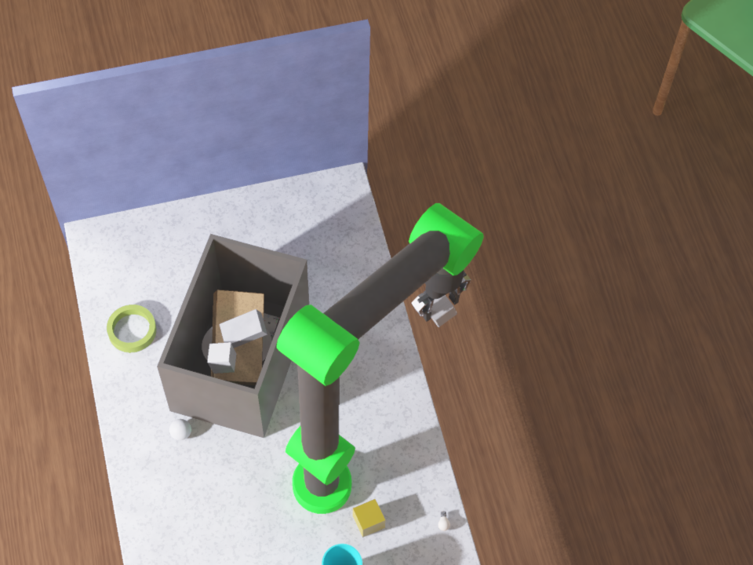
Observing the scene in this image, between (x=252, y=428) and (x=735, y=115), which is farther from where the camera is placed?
(x=735, y=115)

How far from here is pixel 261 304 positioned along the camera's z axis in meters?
2.841

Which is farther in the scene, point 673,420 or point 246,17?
point 246,17

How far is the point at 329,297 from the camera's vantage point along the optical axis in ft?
9.887

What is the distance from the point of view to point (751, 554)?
361.3cm

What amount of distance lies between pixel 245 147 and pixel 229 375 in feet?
1.681

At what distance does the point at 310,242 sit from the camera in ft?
10.088

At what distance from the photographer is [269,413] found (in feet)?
9.356

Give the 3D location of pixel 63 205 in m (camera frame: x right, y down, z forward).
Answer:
(-0.661, -0.163, 3.024)

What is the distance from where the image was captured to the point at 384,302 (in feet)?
7.626

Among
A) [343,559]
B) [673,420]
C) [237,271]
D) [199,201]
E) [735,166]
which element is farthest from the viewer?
[735,166]

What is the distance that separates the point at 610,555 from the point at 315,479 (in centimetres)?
119.6

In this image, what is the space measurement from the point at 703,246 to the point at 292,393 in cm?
159.2

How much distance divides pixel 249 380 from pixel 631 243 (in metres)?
1.590

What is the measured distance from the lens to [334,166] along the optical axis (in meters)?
3.159

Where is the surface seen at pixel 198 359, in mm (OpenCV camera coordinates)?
(-366, 158, 2939)

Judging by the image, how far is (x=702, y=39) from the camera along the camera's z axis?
4.359 metres

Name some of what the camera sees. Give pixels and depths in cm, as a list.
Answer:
- bulb (444, 522): 276.6 cm
- ball (180, 429): 282.6 cm
